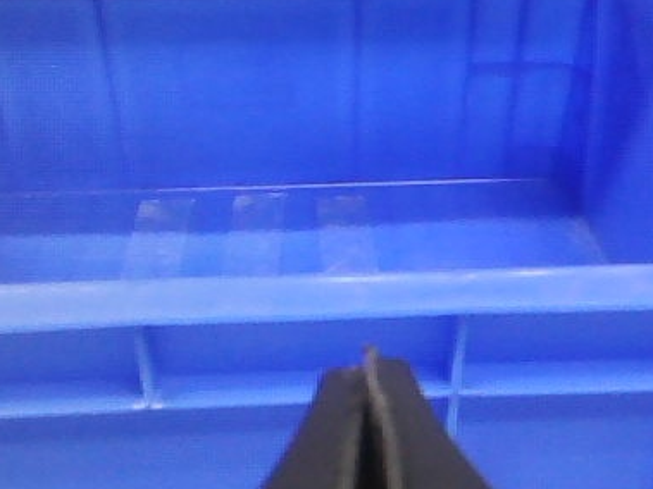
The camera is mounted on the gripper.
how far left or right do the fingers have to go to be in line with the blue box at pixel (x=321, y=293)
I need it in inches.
Left: 0.3 in
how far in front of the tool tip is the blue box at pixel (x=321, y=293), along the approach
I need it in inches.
2.3 in
